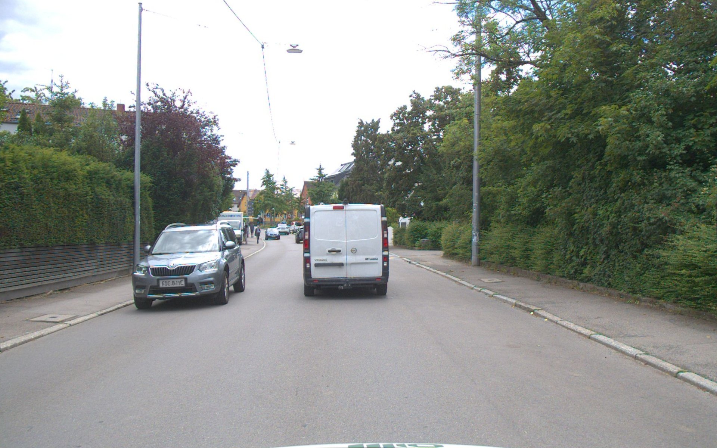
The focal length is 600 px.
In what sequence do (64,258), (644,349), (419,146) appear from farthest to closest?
(419,146) > (64,258) > (644,349)

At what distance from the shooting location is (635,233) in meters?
11.9

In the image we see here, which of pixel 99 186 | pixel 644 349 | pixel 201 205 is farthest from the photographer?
pixel 201 205

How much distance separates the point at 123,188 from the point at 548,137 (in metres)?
12.6

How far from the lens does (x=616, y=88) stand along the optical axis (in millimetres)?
13037

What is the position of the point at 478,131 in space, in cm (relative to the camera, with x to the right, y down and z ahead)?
(439, -325, 2312)

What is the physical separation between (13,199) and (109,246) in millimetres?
5480

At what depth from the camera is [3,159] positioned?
11620mm

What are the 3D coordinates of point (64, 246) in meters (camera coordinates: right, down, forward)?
(-7.05, 0.58, 14.18)

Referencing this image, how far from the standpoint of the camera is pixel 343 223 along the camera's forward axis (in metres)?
12.4

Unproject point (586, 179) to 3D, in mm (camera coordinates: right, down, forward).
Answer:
(5107, -898, 13834)

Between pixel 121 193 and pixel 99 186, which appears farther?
pixel 121 193

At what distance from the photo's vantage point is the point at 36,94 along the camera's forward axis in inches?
2013

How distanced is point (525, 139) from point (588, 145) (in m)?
2.34

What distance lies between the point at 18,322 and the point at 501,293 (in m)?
9.57

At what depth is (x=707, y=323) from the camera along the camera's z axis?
8.99m

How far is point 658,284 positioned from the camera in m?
11.0

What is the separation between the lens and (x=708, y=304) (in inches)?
373

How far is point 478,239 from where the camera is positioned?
2310cm

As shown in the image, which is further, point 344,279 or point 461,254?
point 461,254

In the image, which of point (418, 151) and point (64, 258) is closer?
point (64, 258)

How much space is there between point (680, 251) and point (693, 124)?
10.4 ft

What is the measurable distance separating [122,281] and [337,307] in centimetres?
841
